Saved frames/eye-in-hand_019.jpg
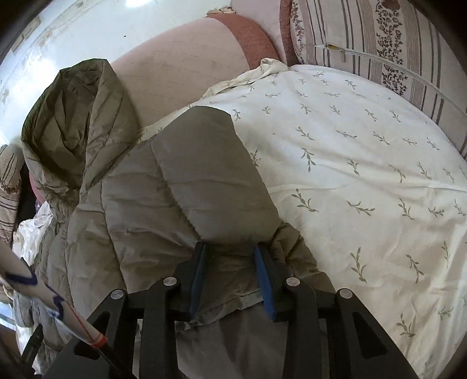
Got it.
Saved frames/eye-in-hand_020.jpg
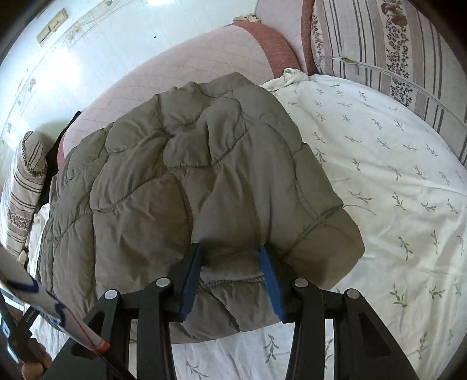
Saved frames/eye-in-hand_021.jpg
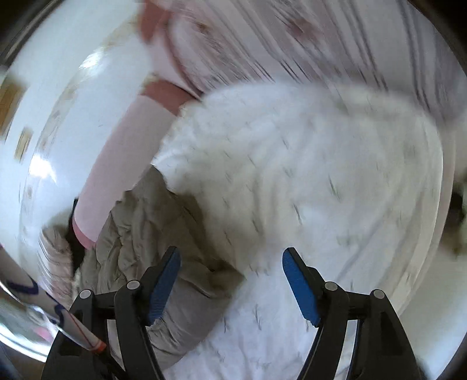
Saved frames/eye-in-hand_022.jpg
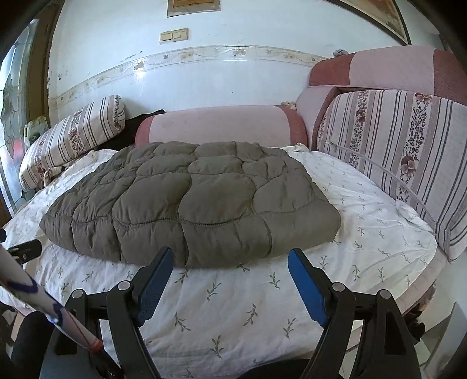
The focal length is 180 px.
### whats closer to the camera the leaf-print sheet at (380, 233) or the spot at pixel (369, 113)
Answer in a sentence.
The nearer to the camera, of the leaf-print sheet at (380, 233) and the spot at pixel (369, 113), is the leaf-print sheet at (380, 233).

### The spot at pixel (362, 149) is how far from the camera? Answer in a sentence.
In this image, the depth of the spot at pixel (362, 149) is roughly 47.0 centimetres.

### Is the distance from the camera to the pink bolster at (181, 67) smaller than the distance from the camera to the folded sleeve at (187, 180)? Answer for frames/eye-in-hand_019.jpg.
No.

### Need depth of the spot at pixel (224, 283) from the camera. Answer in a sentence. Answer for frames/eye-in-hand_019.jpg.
The camera sees the spot at pixel (224, 283) at a depth of 9.5 centimetres.

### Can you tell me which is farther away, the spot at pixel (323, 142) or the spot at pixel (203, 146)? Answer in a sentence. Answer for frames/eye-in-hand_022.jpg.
Depth comparison of the spot at pixel (323, 142) and the spot at pixel (203, 146): the farther is the spot at pixel (323, 142).

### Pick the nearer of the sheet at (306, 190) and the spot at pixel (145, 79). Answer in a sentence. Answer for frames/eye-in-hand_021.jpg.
Comparing the sheet at (306, 190) and the spot at pixel (145, 79), the smaller distance from the camera belongs to the sheet at (306, 190).

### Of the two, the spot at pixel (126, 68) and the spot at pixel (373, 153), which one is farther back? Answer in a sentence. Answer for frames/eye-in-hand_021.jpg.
Between the spot at pixel (126, 68) and the spot at pixel (373, 153), the one lying at greater depth is the spot at pixel (126, 68).

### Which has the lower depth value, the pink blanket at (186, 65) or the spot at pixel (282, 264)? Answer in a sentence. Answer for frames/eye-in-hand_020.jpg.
Of the pink blanket at (186, 65) and the spot at pixel (282, 264), the shallower in depth is the spot at pixel (282, 264).

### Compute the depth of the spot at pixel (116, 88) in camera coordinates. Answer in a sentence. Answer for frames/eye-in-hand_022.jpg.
Measured from the camera, the spot at pixel (116, 88) is 77.7 centimetres away.

